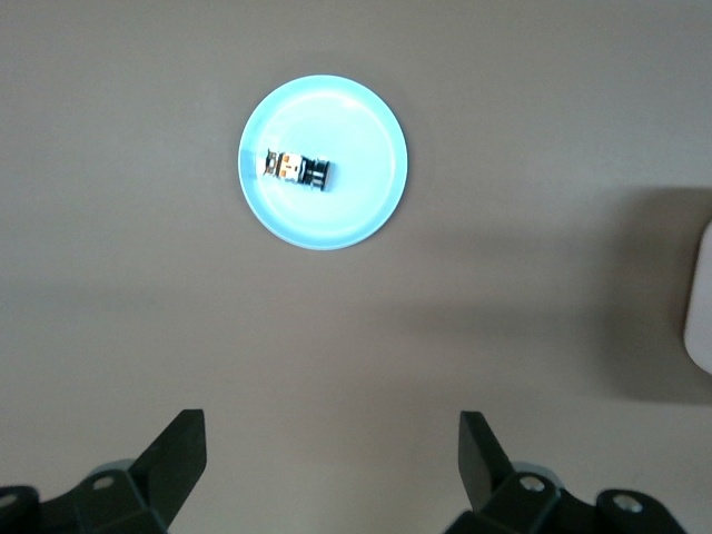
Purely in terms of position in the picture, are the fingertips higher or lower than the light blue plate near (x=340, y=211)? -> Lower
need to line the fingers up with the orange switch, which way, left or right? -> Left
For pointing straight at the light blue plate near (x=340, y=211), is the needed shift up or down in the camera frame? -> Up
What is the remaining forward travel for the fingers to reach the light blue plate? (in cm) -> 33.5 cm
